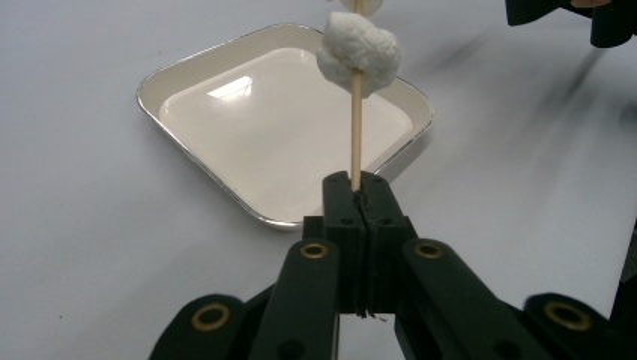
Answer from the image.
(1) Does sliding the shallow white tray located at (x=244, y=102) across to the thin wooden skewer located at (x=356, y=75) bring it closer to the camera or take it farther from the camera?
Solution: closer
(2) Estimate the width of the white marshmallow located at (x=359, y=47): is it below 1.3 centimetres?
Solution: no
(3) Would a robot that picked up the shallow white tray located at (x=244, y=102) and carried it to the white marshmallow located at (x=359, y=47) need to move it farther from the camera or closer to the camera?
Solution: closer
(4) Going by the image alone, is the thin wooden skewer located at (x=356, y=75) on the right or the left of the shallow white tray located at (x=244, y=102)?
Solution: right
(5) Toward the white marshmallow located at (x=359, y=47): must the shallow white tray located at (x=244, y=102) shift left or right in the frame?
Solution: right
